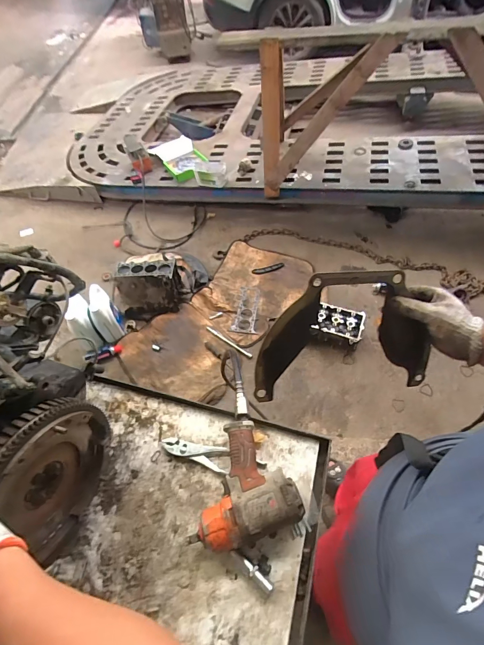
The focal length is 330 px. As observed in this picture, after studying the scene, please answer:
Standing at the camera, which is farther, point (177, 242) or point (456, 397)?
point (177, 242)

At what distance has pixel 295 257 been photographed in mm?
2098

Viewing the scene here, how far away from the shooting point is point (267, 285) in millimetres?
2004

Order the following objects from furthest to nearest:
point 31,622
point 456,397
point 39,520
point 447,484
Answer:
point 456,397 → point 39,520 → point 447,484 → point 31,622

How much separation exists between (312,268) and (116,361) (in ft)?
4.130

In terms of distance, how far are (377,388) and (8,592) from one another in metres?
1.598

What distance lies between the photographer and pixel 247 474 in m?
0.555

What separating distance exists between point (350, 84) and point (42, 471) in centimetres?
189.4

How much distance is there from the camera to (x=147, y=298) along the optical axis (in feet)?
6.514

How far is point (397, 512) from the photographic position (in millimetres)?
369

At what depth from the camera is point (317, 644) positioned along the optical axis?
41.21 inches

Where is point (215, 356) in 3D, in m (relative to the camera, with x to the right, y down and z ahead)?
(-0.141, 0.180, 1.754)

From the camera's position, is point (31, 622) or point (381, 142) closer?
point (31, 622)

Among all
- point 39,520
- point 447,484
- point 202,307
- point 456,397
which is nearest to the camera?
point 447,484

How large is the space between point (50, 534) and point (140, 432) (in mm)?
204

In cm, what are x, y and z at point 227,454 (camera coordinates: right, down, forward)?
(-2.7, 24.3, 61.7)

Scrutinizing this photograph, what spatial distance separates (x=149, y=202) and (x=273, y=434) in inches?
93.40

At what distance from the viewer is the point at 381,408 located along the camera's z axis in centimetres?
157.0

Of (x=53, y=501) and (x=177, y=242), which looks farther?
(x=177, y=242)

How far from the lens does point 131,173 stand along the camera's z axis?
244.8 centimetres

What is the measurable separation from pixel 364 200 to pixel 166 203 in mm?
1452

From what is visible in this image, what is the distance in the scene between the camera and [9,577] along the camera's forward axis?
0.288 metres

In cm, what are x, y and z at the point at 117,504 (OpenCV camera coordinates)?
(-21.7, 31.9, 58.5)
